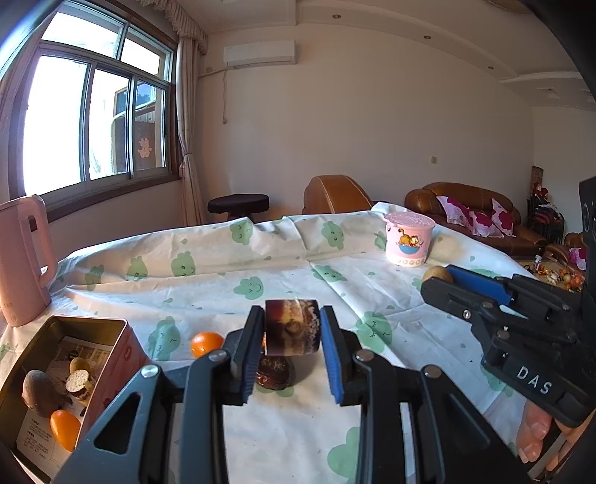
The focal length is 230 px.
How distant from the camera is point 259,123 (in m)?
2.183

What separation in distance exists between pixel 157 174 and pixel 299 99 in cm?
166.6

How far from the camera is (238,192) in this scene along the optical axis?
248.3 cm

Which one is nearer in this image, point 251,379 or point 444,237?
point 251,379

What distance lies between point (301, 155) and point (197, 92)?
1.476 metres

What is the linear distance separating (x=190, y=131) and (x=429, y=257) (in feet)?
7.785

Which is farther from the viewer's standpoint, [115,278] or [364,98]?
[364,98]

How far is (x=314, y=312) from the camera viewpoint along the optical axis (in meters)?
0.117

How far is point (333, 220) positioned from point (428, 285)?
0.352 metres

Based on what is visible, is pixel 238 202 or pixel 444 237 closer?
pixel 444 237

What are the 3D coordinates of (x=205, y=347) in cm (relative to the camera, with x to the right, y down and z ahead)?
(-7.9, 8.6, 18.8)

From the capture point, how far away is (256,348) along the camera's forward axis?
9.3 cm

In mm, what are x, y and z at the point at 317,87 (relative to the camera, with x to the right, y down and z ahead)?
(287, -1844, 2007)

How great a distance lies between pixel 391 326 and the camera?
0.784 ft

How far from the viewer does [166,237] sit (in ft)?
1.256

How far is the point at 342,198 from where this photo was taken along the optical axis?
133.5cm

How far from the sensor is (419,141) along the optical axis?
2.181 metres

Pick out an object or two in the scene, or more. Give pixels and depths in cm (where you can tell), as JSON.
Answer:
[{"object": "small orange", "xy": [207, 343], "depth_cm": 19.0}, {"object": "dark wrinkled fruit", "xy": [275, 372], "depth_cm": 17.0}, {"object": "open pink tin", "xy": [88, 323]}]
